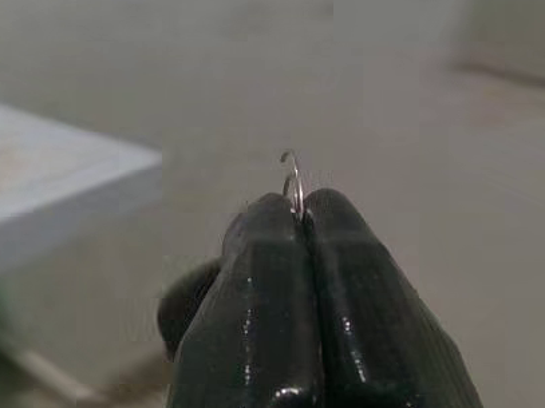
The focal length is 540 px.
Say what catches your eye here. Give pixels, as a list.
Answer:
- thin metal key ring [292,179]

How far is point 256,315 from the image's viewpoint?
0.063 meters

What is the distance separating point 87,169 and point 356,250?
1.471ft

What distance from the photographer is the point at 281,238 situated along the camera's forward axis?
0.251 ft

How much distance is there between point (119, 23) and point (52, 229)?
467mm

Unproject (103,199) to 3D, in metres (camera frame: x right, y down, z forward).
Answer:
(-0.147, -0.004, 0.469)

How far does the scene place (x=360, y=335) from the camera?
6.3cm

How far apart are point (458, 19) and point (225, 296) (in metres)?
0.509

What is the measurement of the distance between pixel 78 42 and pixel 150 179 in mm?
425

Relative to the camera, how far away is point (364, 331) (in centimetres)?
6.3

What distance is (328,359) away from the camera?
0.063 meters

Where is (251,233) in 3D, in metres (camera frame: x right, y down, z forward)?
(-0.003, 0.004, 0.078)

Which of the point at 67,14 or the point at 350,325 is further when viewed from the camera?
the point at 67,14

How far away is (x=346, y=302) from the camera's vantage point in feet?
0.218

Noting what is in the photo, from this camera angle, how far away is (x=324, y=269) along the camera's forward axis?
72 millimetres

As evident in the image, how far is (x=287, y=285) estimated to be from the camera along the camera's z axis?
0.068m
